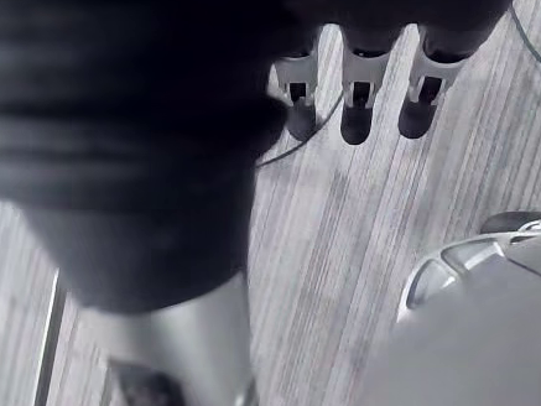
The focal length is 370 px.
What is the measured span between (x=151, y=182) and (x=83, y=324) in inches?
40.41

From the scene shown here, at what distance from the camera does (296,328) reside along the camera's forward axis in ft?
2.245

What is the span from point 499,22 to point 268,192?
47.9cm

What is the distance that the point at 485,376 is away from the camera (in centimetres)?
12.9

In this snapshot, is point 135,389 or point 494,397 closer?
point 135,389

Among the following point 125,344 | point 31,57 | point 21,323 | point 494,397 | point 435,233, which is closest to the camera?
point 31,57

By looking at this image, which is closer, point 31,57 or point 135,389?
point 31,57

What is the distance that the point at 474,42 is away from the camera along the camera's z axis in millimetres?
91

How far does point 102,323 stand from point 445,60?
0.113 meters

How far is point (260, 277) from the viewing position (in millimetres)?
734

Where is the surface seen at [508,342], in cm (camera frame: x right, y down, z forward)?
(9.0, 5.3, 13.6)

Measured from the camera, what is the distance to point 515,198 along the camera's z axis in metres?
0.527

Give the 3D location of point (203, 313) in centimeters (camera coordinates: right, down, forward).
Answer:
(-1.2, 2.1, 7.1)

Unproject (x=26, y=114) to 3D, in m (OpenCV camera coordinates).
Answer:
(-0.033, -0.012, 0.053)

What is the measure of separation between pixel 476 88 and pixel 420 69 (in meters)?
0.534

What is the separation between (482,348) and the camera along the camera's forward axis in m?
0.141

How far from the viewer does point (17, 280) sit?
113.1 centimetres

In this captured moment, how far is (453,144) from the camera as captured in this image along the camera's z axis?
22.67 inches

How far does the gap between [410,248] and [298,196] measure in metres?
0.224

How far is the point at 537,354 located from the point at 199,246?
12.8 centimetres

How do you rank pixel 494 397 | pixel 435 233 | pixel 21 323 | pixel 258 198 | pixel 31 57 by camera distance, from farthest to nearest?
pixel 21 323 → pixel 258 198 → pixel 435 233 → pixel 494 397 → pixel 31 57

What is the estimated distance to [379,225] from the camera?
2.048ft
